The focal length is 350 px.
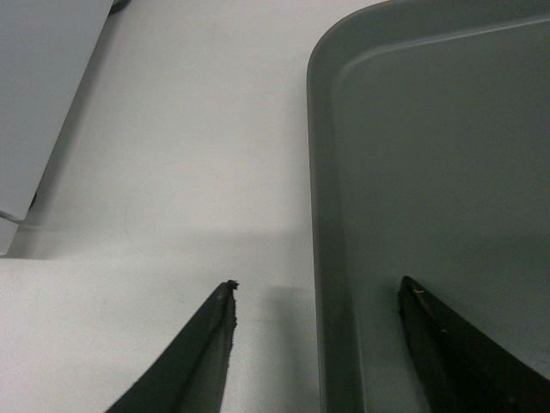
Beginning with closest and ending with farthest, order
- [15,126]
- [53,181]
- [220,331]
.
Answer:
[220,331] → [15,126] → [53,181]

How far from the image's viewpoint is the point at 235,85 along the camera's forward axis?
0.185 meters

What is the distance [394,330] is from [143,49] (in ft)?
0.721

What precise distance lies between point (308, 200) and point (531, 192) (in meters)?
0.076

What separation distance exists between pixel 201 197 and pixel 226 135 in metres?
0.035

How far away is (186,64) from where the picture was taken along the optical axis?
204 millimetres

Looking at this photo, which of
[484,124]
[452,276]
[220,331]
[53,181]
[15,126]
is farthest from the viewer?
[53,181]

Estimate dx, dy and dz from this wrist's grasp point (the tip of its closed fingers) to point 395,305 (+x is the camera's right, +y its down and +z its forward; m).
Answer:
(0.026, 0.006, 0.007)

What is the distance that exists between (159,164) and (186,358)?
0.396 ft

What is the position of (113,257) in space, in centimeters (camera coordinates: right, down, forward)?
(-7.4, 2.0, 15.1)

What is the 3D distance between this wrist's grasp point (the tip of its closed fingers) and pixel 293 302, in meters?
0.024

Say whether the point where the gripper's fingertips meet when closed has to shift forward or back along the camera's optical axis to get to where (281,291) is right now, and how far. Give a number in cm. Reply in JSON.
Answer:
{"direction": "forward", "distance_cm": 2.5}

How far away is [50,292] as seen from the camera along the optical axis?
0.495ft

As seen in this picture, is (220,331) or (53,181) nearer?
(220,331)

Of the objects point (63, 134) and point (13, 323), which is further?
point (63, 134)

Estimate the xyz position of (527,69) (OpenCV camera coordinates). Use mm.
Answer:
(96, -56, 136)

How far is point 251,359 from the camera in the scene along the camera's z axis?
118 millimetres

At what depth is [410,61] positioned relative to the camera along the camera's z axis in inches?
5.95

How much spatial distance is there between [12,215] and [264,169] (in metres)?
0.109

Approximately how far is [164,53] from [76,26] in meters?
0.047

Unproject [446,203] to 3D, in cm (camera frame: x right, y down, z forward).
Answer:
(5.6, -0.3, 11.9)

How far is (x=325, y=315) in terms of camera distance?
0.341 ft

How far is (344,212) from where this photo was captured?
127mm

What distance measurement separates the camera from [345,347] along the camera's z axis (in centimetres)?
10.5

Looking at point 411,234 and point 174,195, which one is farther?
point 174,195

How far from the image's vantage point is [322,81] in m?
0.150

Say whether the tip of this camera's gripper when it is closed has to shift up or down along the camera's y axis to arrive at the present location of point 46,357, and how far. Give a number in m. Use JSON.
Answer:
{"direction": "down", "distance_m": 0.035}
